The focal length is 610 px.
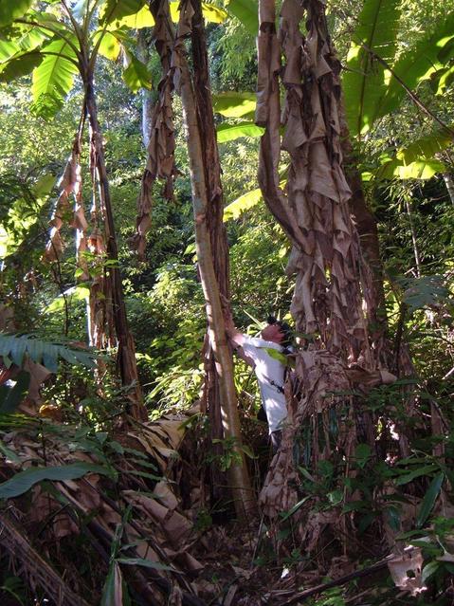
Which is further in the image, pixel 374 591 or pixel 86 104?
pixel 86 104

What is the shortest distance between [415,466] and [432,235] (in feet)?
11.2

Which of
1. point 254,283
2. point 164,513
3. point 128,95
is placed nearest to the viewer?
point 164,513

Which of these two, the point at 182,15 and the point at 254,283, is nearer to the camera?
the point at 182,15

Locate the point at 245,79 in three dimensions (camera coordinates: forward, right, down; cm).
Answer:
(1249, 37, -456)

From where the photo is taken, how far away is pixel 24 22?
5.67m

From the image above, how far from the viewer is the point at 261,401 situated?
14.9ft

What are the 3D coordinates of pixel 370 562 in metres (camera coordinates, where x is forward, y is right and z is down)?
(2.39, 0.56, 1.01)

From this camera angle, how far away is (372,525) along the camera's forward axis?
2883 mm

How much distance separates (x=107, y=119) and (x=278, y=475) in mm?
16684

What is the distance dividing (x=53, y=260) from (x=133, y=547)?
3096 millimetres

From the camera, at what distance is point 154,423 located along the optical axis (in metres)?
4.10

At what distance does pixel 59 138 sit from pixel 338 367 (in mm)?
10400

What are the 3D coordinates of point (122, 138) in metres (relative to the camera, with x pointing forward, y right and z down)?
(13.68, -2.33, -3.66)

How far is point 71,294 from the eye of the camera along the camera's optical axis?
5281mm

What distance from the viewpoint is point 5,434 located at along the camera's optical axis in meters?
2.67

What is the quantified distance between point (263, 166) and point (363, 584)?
2182 mm

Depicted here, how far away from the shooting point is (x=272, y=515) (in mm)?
3037

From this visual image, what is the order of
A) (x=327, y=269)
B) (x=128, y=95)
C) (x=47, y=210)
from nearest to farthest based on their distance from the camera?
(x=327, y=269) → (x=47, y=210) → (x=128, y=95)

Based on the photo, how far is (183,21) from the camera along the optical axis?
410 centimetres

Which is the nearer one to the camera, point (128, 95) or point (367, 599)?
point (367, 599)

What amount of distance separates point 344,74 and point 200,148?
1.80 meters

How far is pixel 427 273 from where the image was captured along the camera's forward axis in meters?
4.85
